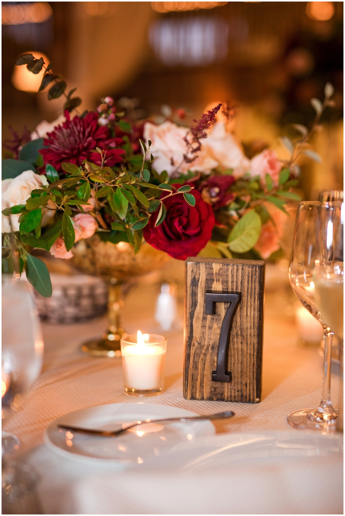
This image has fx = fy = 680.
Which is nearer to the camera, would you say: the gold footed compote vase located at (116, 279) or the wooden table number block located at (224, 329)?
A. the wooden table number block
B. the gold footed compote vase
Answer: A
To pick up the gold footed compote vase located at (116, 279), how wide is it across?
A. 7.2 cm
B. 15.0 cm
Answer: B
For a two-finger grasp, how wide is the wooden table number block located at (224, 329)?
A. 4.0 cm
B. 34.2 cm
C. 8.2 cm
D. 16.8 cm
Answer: C
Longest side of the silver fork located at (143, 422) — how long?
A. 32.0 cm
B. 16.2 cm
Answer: B
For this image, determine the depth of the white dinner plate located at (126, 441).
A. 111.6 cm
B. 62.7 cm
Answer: B
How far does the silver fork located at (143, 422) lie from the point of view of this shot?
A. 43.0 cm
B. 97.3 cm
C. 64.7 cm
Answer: C
